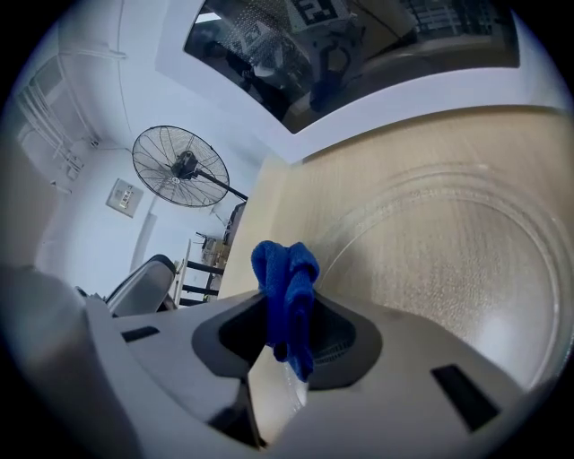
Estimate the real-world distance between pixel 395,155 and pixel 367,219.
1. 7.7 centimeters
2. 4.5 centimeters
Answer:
1
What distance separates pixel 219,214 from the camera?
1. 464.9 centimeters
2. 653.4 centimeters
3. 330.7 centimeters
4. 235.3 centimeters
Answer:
4
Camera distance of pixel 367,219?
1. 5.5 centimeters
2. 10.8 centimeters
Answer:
2
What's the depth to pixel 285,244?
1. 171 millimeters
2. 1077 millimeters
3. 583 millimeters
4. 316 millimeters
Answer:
1
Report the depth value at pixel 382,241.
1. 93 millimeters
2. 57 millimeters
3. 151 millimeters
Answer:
1
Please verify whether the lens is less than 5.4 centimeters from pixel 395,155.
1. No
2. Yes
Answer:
1
